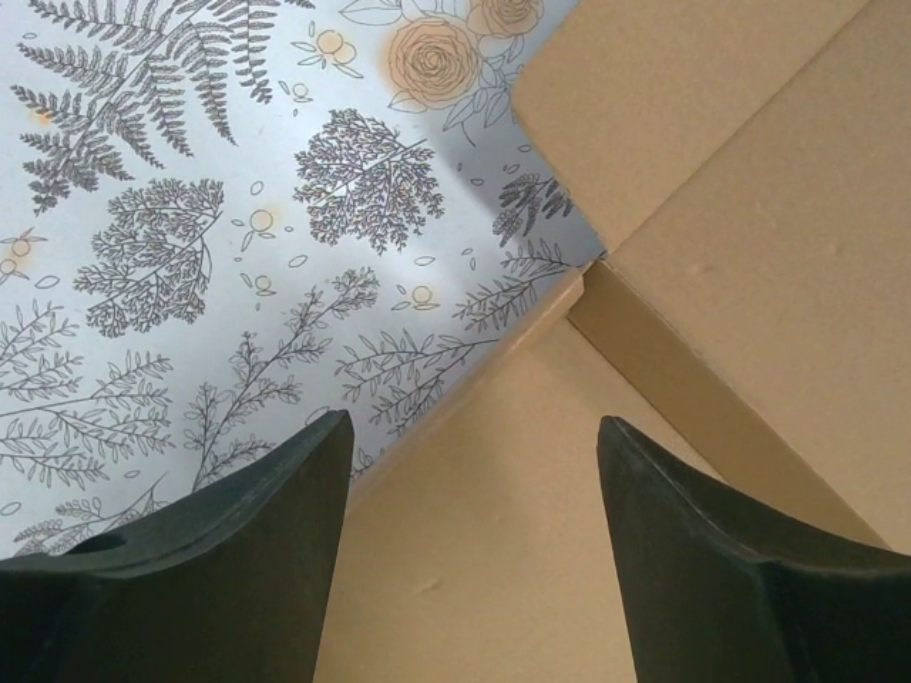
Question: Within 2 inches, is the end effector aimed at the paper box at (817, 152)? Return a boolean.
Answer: false

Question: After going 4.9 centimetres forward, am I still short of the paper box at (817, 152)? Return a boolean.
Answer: true

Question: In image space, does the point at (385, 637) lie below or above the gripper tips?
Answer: below

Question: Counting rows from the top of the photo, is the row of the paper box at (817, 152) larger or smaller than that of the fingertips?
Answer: smaller

